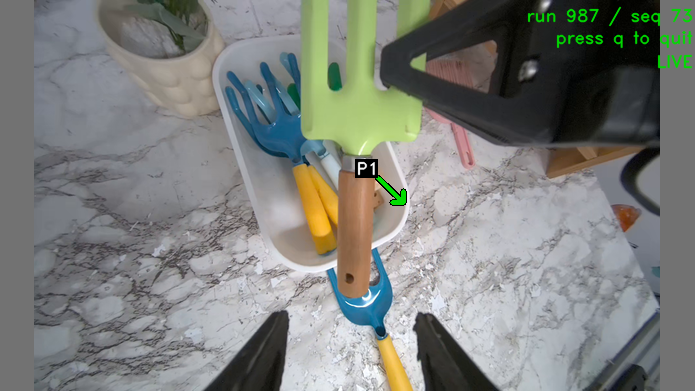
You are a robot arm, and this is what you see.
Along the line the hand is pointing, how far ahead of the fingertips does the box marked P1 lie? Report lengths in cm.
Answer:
16.4
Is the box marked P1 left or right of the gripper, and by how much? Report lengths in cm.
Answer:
right: 6.2
